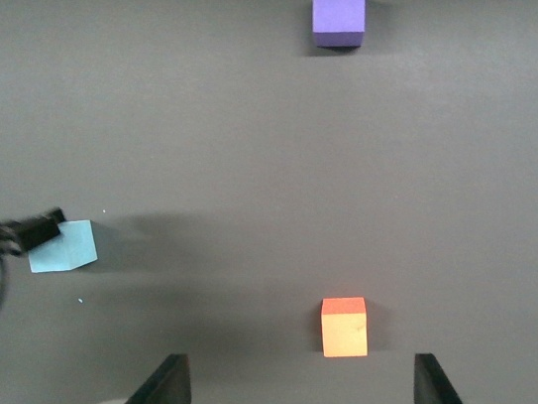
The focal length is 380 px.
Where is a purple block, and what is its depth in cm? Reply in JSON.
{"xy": [339, 16], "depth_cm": 45.5}
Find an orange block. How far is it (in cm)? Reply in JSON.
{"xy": [344, 327], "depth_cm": 52.8}
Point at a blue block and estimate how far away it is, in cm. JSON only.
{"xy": [64, 245], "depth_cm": 52.4}
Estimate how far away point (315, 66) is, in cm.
52.0
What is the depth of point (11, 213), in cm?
58.1
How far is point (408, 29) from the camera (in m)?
0.506
